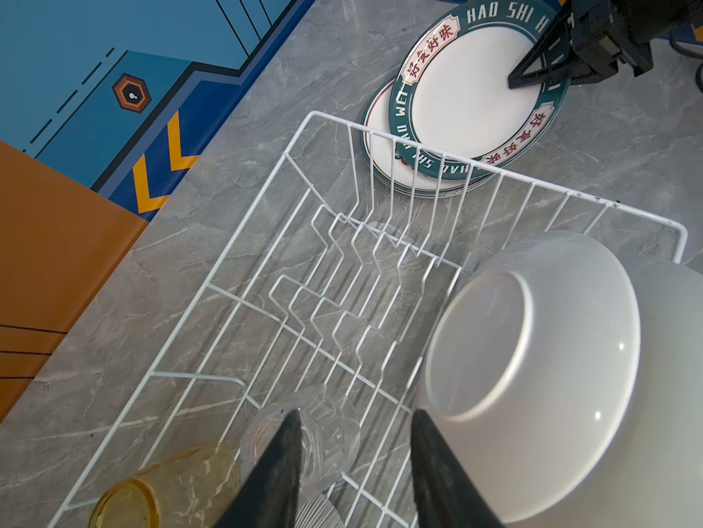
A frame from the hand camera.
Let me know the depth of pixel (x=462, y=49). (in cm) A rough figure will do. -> 36 cm
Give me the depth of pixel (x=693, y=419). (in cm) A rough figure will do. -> 13 cm
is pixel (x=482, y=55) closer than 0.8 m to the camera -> yes
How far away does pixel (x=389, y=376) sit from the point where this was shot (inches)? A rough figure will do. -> 13 in
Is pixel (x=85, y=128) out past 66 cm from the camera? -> no
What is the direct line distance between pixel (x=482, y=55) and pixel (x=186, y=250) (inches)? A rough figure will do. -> 18 in
